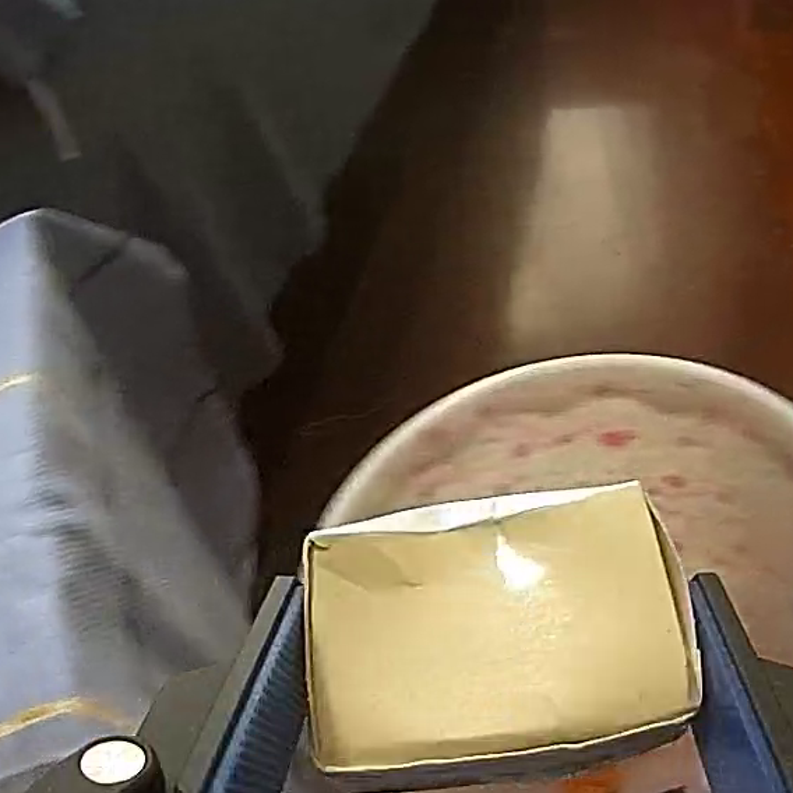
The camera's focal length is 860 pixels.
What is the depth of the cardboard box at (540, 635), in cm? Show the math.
Actual span ≈ 4.9 cm
Opposite edges: (307, 661), (690, 619)
Span in pixels = √((690 - 307)² + (661 - 619)²) = 385 px
Depth = focal length · actual span / span in pixels = 860 · 4.9 / 385 = 10.9 cm
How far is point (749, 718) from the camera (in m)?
0.085
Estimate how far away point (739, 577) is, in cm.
41.7
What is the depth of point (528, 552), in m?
0.111
